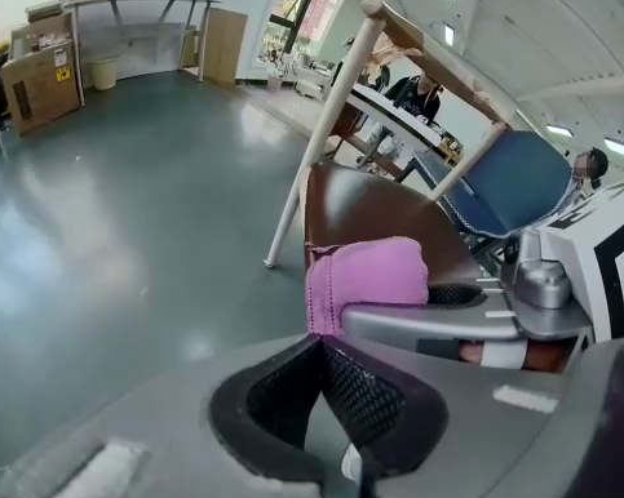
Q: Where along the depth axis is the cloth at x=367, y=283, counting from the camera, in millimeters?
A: approx. 130 mm
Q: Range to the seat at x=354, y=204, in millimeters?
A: approx. 296 mm
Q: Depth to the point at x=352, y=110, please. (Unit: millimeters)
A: approx. 1101 mm
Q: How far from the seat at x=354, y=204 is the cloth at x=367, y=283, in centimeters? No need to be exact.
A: approx. 19 cm
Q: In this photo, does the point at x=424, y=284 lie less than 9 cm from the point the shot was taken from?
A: no
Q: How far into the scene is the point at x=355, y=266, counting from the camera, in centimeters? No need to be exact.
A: approx. 14 cm
